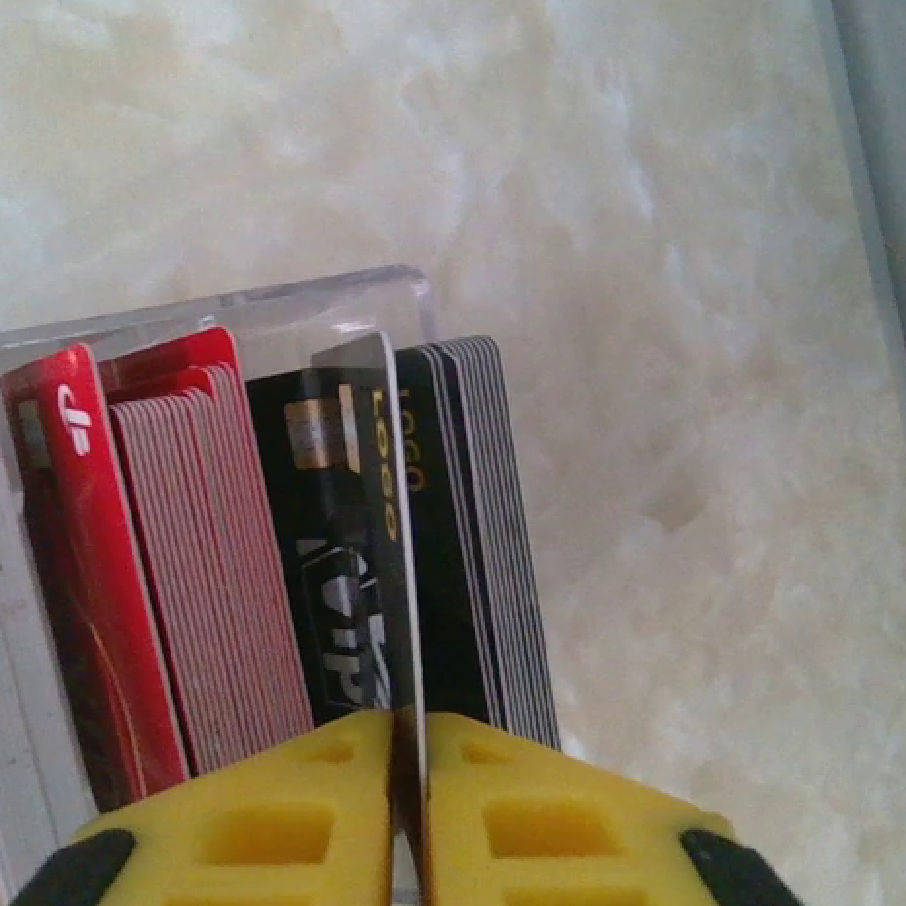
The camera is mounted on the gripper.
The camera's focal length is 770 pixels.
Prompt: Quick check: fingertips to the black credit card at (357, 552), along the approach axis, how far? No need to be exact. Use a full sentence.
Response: Looking down the gripper's axis, the fingertips are behind the black credit card at (357, 552) by 1 inch.

